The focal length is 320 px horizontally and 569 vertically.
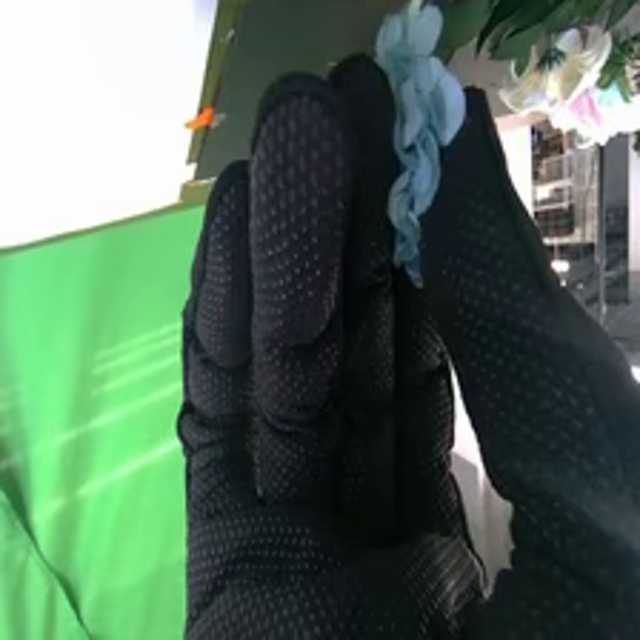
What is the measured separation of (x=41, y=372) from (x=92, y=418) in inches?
6.16

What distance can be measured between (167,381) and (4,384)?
0.431m

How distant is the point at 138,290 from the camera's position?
1.051m

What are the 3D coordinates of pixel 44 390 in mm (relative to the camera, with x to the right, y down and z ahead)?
(-848, 123, 972)

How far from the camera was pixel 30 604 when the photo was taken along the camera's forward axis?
905mm

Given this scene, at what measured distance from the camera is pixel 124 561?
41.71 inches

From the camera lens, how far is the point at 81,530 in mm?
1006

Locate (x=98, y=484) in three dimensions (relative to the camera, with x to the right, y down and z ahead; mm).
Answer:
(-719, 300, 1024)

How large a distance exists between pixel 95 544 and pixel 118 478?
12.8cm

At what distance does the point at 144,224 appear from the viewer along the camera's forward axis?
3.446ft

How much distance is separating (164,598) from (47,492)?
0.410 meters

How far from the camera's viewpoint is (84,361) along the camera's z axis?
100.2cm

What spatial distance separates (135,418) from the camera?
41.85 inches

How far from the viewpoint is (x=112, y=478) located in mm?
1040

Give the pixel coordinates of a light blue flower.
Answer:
[418, 130]
